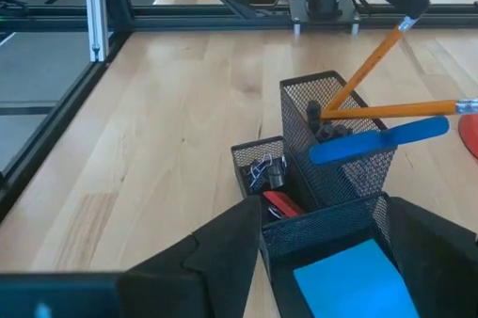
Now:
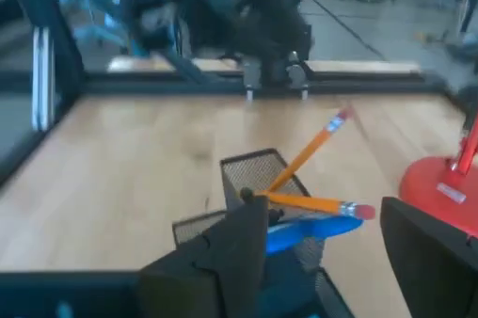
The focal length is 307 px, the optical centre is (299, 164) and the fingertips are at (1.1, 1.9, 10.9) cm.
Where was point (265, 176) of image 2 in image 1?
[325, 96]
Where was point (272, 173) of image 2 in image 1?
[331, 93]
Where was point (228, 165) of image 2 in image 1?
[288, 86]
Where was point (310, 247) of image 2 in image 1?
[377, 164]
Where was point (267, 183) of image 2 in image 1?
[327, 103]
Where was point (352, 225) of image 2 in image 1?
[438, 130]
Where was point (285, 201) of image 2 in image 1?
[354, 115]
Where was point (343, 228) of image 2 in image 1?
[428, 133]
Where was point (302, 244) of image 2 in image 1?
[367, 162]
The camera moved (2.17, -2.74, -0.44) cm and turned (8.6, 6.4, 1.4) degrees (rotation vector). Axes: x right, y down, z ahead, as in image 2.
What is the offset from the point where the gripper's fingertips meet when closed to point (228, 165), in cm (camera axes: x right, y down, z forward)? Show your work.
Same point in image 1: (288, 86)
Lens distortion: small
Corrected for the turn = (288, 86) rotated by (-8.6, -6.4, -1.4) degrees = (253, 134)
Disparity in y = 134 - 165 = -31 px
Pixels from centre = 134 - 164 = -30 px
Depth = (focal length × move down - pixels from centre × move ahead) / disparity = (307 × (-2.74) - (-30) × (-0.44)) / (-31) = (-841.18 - 13.2) / (-31) = -854.38 / (-31) = 27.6 cm
Right of the camera = (x - centre x) × depth / focal length = (228 - 299) × 27.6 / 307 = -6.4 cm
Down from the camera = (y - centre y) × depth / focal length = (165 - 164) × 27.6 / 307 = 0.1 cm
From the fingertips = (right, down, depth) - fingertips = (-6.4, 0.1, 27.6) - (1.1, 1.9, 10.9) = (-7.5, -1.8, 16.7) cm
Between the fingers? no
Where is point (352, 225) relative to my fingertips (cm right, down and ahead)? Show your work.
Same point in image 1: (438, 130)
Lens distortion: small
Corrected for the turn = (438, 130) rotated by (-8.6, -6.4, -1.4) degrees = (398, 174)
Disparity in y = 174 - 225 = -51 px
Pixels from centre = 174 - 164 = 10 px
Depth = (focal length × move down - pixels from centre × move ahead) / disparity = (307 × (-2.74) - 10 × (-0.44)) / (-51) = (-841.18 - (-4.4)) / (-51) = -836.78 / (-51) = 16.4 cm
Right of the camera = (x - centre x) × depth / focal length = (352 - 299) × 16.4 / 307 = 2.8 cm
Down from the camera = (y - centre y) × depth / focal length = (225 - 164) × 16.4 / 307 = 3.3 cm
From the fingertips = (right, down, depth) - fingertips = (2.8, 3.3, 16.4) - (1.1, 1.9, 10.9) = (1.7, 1.4, 5.5) cm
Between the fingers? no
